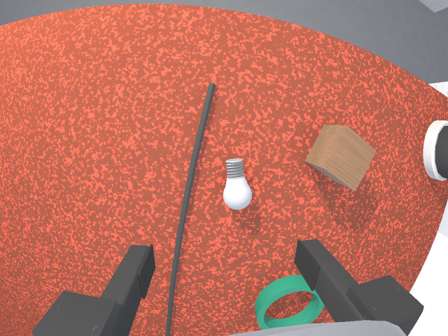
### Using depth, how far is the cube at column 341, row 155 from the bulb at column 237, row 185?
102 millimeters

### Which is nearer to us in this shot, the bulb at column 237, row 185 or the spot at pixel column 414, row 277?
the bulb at column 237, row 185

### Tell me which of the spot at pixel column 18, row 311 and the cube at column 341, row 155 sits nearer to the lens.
the cube at column 341, row 155

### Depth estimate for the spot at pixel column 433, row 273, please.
294 millimeters

